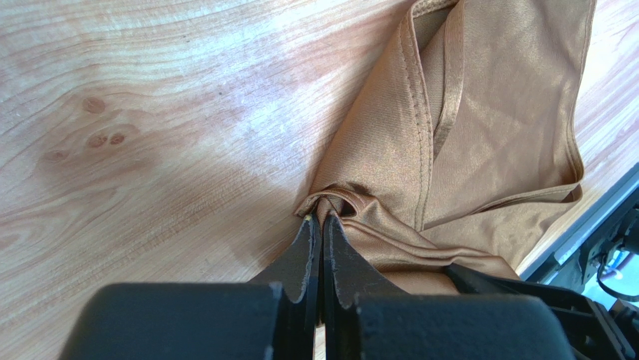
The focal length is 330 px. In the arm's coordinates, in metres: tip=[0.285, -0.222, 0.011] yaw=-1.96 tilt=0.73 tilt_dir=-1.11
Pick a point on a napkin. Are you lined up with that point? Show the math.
Napkin: pixel (465, 135)
Going straight down, the gripper lands at: (315, 218)
Gap right in the picture ≈ 0.103 m
Gap up in the picture ≈ 0.030 m
Picture right, in the arm's axes = (cos(yaw), sin(yaw)) = (cos(-1.96), sin(-1.96)) = (-0.379, -0.925)
Picture up, in the arm's axes = (-sin(yaw), cos(yaw)) = (0.925, -0.379)
Move = gap right × picture right + gap up × picture up = 0.103 × (-0.379, -0.925) + 0.030 × (0.925, -0.379) = (-0.011, -0.107) m
New position = tip + move = (0.285, -0.222) + (-0.011, -0.107) = (0.274, -0.329) m
Length of the move = √((-0.011)² + (-0.107)²) = 0.108 m
Lined up (within 0.02 m)? 0.108 ≥ 0.02, so no
